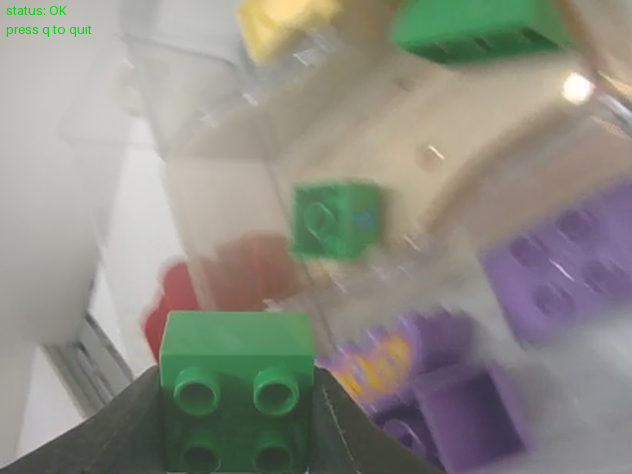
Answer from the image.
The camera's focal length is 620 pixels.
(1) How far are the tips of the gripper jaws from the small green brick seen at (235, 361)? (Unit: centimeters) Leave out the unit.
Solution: 2.7
